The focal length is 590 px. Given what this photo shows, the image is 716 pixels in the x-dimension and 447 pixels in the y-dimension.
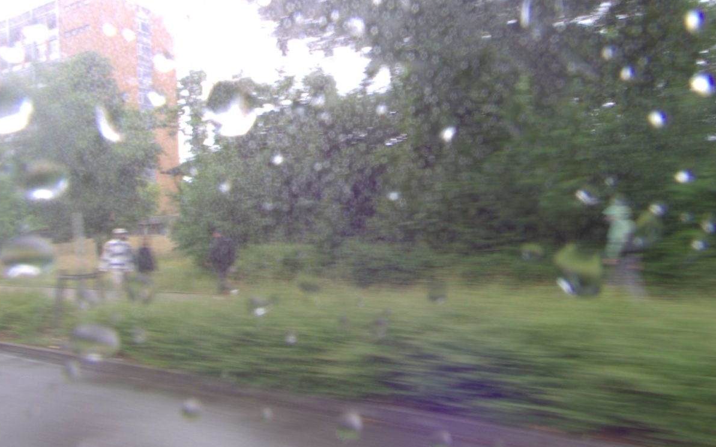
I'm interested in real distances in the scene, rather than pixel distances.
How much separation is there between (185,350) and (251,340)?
1082 millimetres

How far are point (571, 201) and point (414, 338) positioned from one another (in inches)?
249

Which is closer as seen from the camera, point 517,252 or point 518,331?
point 518,331

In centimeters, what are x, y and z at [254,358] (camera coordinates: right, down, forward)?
(-109, 138, 618)

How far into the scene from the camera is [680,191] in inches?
370

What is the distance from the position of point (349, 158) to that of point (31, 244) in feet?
121

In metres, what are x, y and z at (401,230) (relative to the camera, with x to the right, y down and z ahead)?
(1.02, 0.15, 13.62)

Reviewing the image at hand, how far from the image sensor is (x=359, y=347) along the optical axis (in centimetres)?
558

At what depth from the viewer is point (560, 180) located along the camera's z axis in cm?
1056

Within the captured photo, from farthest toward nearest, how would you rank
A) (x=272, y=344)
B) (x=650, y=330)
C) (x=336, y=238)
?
(x=336, y=238)
(x=272, y=344)
(x=650, y=330)

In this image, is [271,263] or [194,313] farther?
[271,263]

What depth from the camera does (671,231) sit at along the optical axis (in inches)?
423

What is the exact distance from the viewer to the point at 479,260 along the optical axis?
11697 mm

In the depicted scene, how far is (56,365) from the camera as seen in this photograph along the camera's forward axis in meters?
8.14

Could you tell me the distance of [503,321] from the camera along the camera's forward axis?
16.5 feet

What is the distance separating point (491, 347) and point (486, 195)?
8218mm

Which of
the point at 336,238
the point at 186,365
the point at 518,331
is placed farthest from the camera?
the point at 336,238

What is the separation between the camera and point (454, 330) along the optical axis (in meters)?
5.03

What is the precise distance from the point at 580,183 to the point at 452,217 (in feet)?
9.74

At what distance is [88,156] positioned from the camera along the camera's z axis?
9.38m

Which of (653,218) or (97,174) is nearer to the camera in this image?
(97,174)

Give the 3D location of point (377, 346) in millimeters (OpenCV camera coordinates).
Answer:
(190, 1110, 5472)

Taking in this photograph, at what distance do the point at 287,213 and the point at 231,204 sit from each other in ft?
18.5
